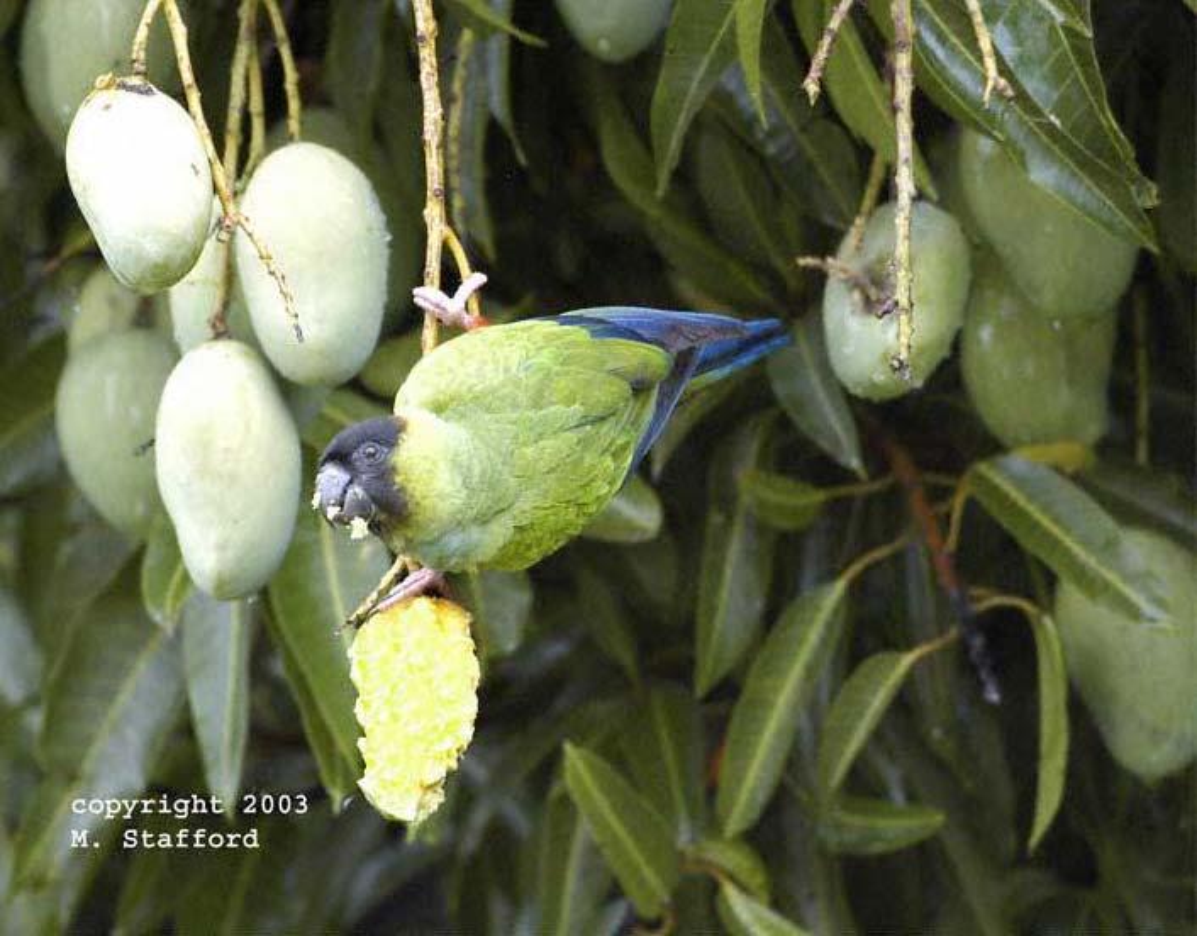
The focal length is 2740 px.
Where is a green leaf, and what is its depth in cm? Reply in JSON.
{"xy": [319, 636], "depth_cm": 123.3}
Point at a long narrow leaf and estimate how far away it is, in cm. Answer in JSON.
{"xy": [773, 706], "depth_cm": 131.4}
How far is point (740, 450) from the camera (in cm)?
138.5
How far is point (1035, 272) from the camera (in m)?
1.204
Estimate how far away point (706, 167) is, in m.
1.330
